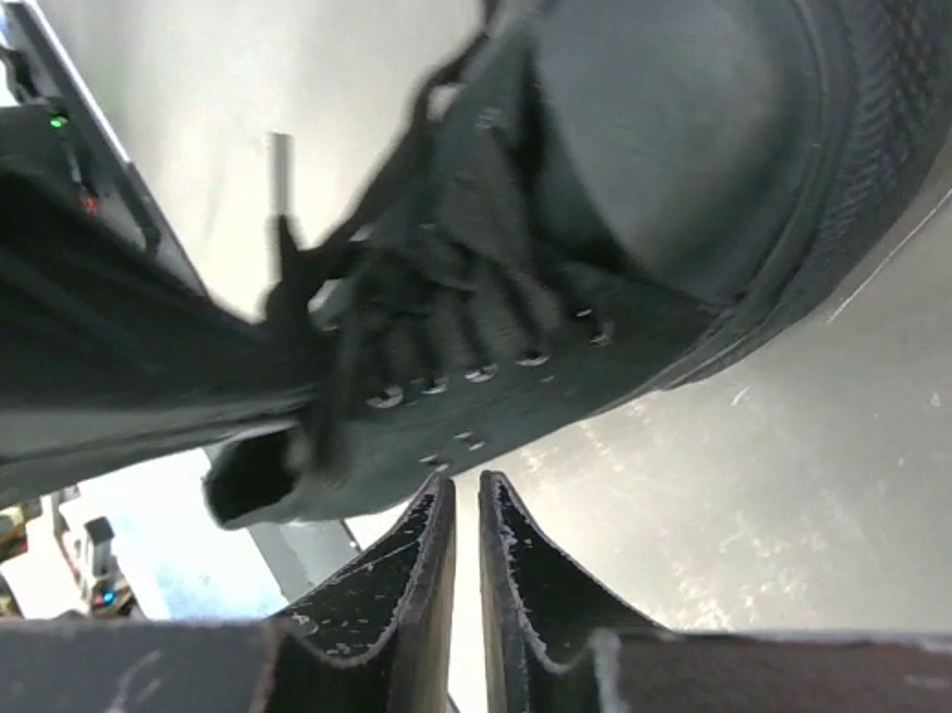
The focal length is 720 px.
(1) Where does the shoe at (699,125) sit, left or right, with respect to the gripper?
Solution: Right!
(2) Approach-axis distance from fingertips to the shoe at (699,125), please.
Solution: Looks like 0.9 inches.
